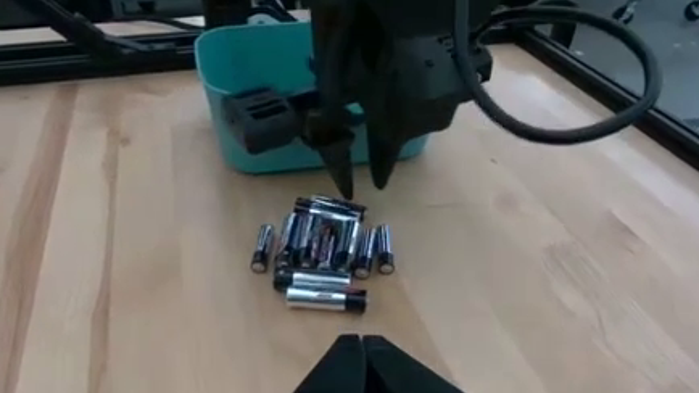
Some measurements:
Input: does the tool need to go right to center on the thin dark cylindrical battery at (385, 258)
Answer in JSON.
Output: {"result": true}
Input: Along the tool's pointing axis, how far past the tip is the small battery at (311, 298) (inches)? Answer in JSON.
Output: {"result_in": 7.8}
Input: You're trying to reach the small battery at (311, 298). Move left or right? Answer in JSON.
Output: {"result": "left"}
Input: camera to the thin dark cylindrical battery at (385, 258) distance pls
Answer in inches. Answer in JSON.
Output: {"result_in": 13.8}
